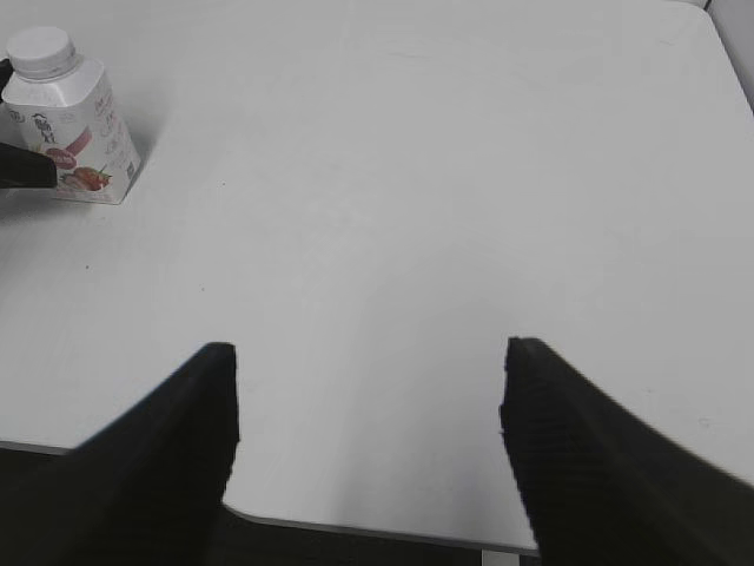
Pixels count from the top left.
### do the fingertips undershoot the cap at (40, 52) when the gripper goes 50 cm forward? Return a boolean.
false

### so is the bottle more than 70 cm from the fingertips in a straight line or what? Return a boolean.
false

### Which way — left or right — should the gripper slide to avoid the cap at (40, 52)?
right

